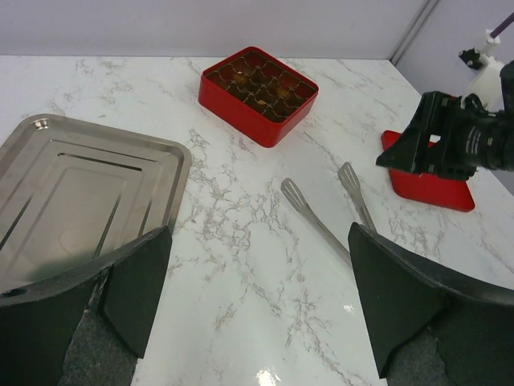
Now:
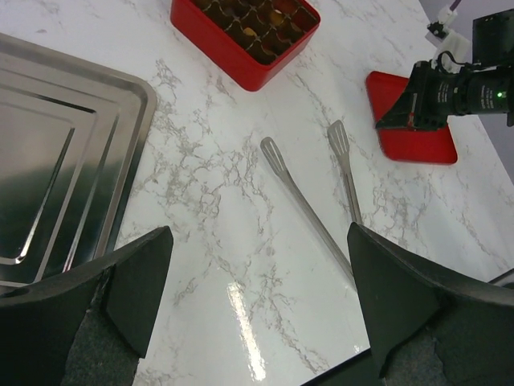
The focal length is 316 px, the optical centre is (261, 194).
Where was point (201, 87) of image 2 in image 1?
[226, 147]
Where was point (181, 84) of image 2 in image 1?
[209, 145]
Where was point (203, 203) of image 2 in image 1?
[236, 237]
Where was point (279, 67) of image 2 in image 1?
[289, 126]
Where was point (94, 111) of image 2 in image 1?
[141, 169]
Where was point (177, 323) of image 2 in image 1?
[219, 346]
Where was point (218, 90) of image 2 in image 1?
[241, 148]
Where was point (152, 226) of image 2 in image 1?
[193, 258]
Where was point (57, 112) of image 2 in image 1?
[113, 171]
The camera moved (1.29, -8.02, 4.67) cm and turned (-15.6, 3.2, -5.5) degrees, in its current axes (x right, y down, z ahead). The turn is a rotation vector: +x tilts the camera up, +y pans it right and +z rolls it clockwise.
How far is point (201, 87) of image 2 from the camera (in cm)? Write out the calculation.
In image 1: (226, 147)
Lens distortion: small
With the camera's turn undone = (226, 147) rotated by (15.6, -3.2, 5.5) degrees = (214, 48)
Parallax in y = 48 - 87 = -39 px
Pixels from centre = 48 - 194 = -146 px
Depth = (focal length × move down - pixels from centre × move ahead) / parallax = (316 × (-8.02) - (-146) × 4.67) / (-39) = (-2534.32 - (-681.82)) / (-39) = -1852.5 / (-39) = 47.5 cm
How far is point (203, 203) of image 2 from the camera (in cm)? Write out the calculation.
In image 1: (236, 237)
Lens distortion: small
With the camera's turn undone = (236, 237) rotated by (15.6, -3.2, 5.5) degrees = (218, 147)
Parallax in y = 147 - 203 = -56 px
Pixels from centre = 147 - 194 = -47 px
Depth = (focal length × move down - pixels from centre × move ahead) / parallax = (316 × (-8.02) - (-47) × 4.67) / (-56) = (-2534.32 - (-219.49)) / (-56) = -2314.83 / (-56) = 41.3 cm
